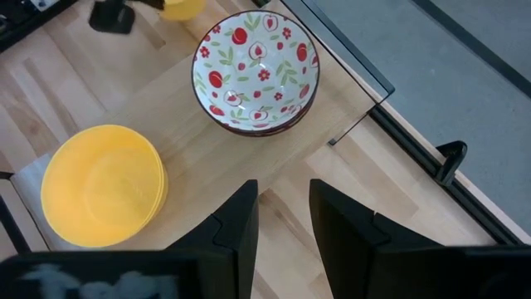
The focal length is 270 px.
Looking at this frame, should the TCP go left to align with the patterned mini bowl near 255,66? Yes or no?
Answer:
yes
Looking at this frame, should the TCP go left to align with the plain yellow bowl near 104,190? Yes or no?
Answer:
yes
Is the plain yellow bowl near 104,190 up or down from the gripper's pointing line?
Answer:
down
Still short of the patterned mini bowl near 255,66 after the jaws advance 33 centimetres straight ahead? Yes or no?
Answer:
no
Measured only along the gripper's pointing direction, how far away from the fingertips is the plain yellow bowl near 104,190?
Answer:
0.164 metres
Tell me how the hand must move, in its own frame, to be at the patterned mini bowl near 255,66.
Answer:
0.021 metres to the left, 0.036 metres up, 0.214 metres forward
